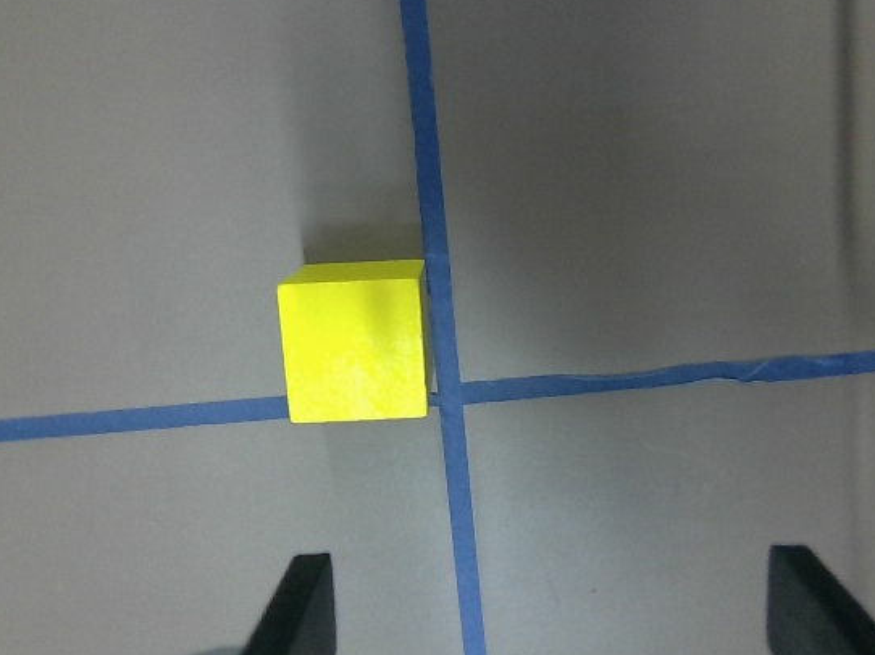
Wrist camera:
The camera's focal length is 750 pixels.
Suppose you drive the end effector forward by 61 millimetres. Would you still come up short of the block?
Yes.

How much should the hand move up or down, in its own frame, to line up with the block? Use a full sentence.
In gripper coordinates, the vertical delta from the gripper's pointing axis to the block is 38 millimetres up.

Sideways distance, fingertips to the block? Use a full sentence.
The lateral offset of the block from the gripper fingertips is 61 millimetres left.

